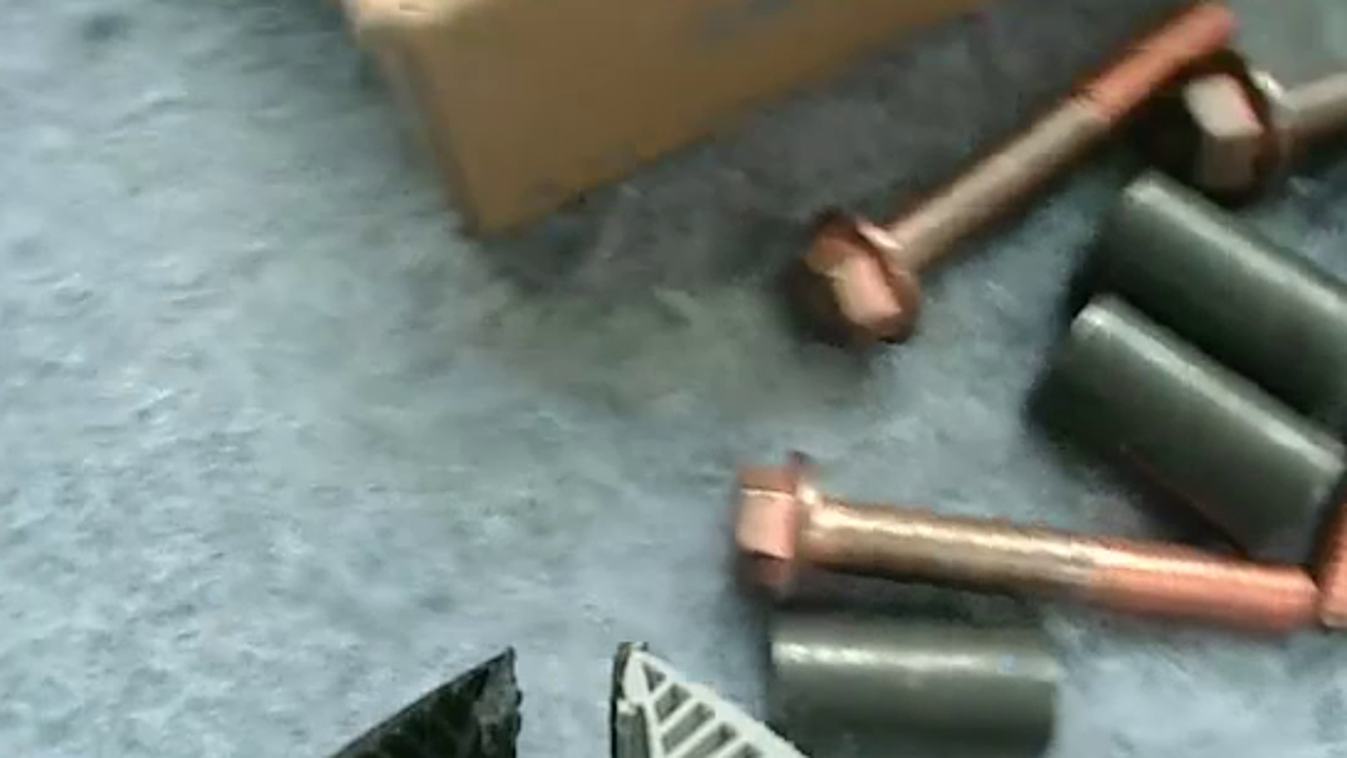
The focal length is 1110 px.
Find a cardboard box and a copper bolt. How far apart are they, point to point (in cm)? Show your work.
Cardboard box: pixel (553, 55), depth ≈ 13.0 cm
Copper bolt: pixel (790, 529), depth ≈ 14.4 cm
Difference in the image plane ≈ 6.3 cm
Depth difference = 14.4 - 13.0 = 1.4 cm
Distance = √(difference in the image plane² + depth difference²) = √(6.3² + 1.4²) = 6.5 cm
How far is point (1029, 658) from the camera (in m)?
0.140
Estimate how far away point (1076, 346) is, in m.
0.147
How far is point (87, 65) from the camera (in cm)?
18.1
